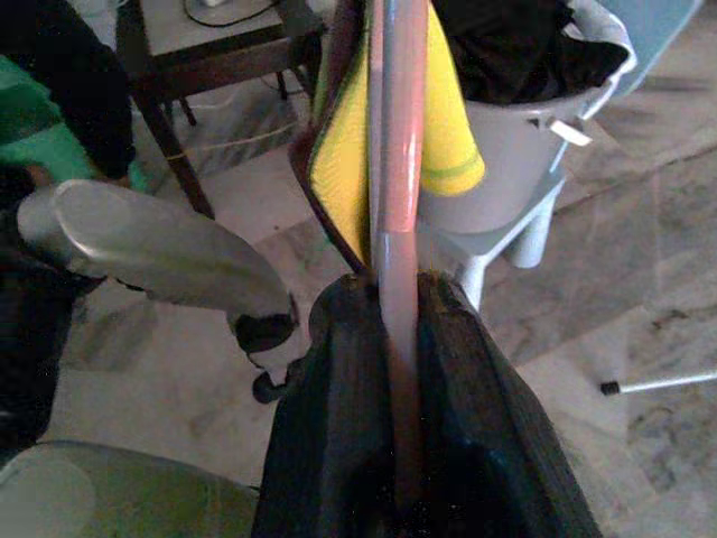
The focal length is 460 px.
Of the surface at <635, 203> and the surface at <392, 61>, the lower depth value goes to the surface at <392, 61>.
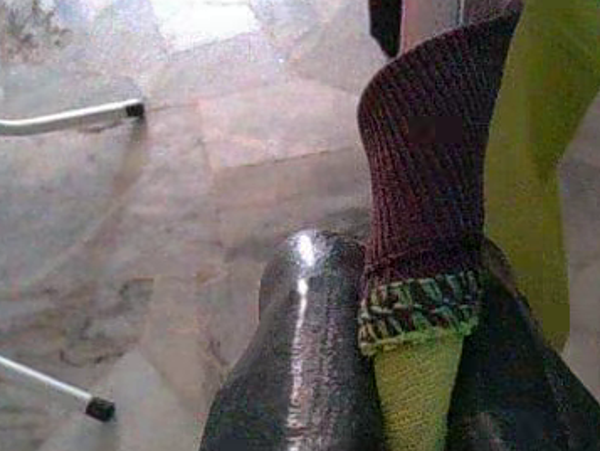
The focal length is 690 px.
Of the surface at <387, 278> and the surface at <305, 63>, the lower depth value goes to the surface at <387, 278>.
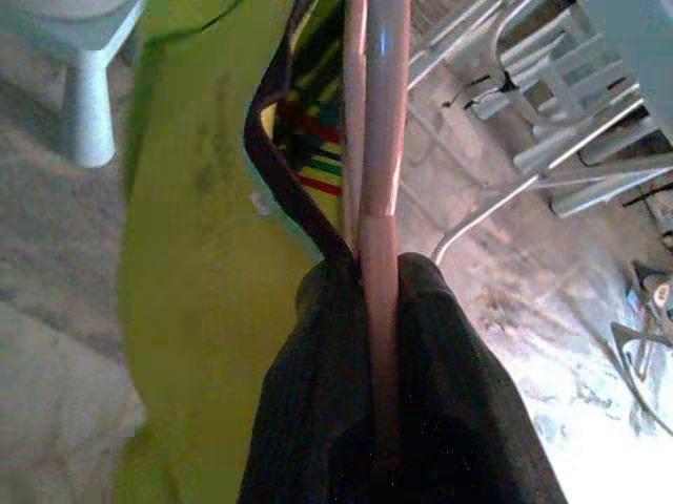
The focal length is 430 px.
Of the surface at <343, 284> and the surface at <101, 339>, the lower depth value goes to the surface at <343, 284>.
